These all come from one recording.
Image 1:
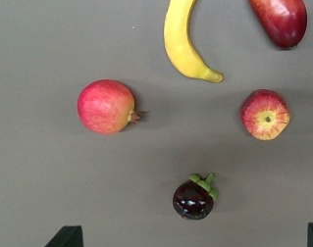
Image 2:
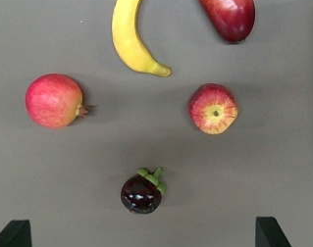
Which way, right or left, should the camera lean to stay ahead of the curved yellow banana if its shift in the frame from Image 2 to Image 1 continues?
Right.
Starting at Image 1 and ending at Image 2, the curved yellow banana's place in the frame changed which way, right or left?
Left.
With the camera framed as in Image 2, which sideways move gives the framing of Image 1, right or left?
Left.
